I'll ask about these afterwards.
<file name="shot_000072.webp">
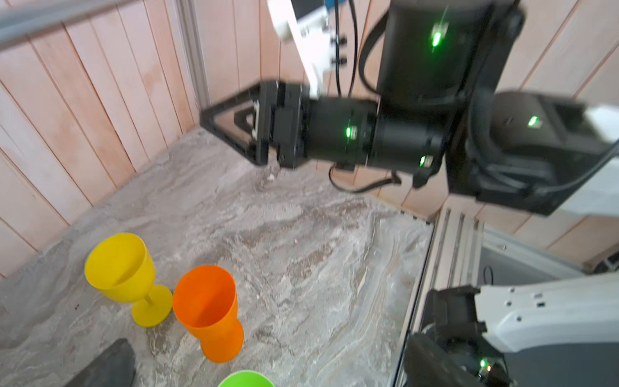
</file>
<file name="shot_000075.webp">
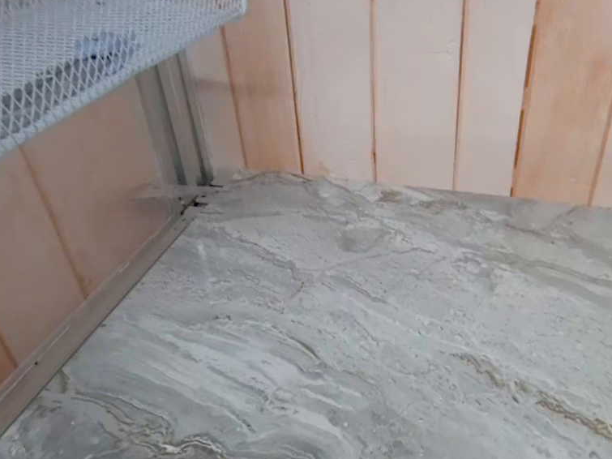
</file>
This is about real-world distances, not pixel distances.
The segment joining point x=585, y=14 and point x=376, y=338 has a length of twenty-five centimetres.
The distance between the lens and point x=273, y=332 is thirty-one centimetres.
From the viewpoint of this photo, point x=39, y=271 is thirty-nine centimetres away.
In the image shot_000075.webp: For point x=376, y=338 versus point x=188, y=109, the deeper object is point x=188, y=109.
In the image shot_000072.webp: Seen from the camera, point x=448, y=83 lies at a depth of twenty centimetres.
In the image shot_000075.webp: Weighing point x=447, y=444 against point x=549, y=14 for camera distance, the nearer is point x=447, y=444.
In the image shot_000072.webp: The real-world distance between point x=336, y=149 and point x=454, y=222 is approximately fifty-five centimetres.
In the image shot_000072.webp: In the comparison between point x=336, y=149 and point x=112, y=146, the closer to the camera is point x=336, y=149.
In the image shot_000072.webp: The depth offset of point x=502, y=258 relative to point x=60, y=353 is twenty-four centimetres.
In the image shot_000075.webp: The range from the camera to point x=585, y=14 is thirty-six centimetres.
